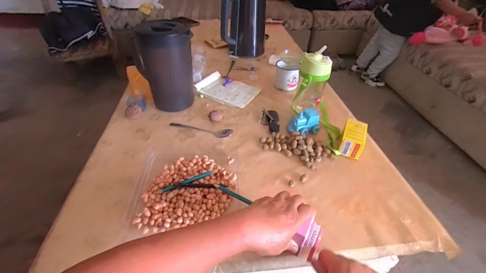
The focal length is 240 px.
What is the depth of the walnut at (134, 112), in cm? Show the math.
Edge pixels: (125, 111), (142, 111)
Actual size parallel to the image plane ≈ 4.8 cm
Apparent size = 142 − 125 = 17 px
Distance = focal length × actual size / apparent size = 240 × 4.8 / 17 = 67.8 cm
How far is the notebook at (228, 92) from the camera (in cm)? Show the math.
Edge pixels: (201, 80), (251, 100)
Actual size parallel to the image plane ≈ 18.0 cm
Apparent size = √((251 − 201)² + (100 − 80)²) = 54 px
Distance = focal length × actual size / apparent size = 240 × 18.0 / 54 = 80.0 cm
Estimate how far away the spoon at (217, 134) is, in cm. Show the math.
Edge pixels: (169, 125), (233, 132)
Actual size parallel to the image plane ≈ 16.7 cm
Apparent size = √((233 − 169)² + (132 − 125)²) = 64 px
Distance = focal length × actual size / apparent size = 240 × 16.7 / 64 = 62.6 cm
